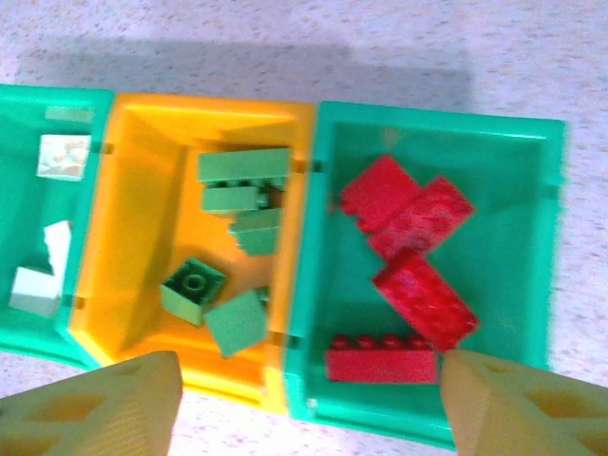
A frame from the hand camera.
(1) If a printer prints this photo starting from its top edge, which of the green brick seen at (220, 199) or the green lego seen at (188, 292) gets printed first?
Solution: the green brick
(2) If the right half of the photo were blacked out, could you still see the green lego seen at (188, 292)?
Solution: yes
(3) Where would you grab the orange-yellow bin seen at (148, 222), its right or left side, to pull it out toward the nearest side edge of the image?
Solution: left
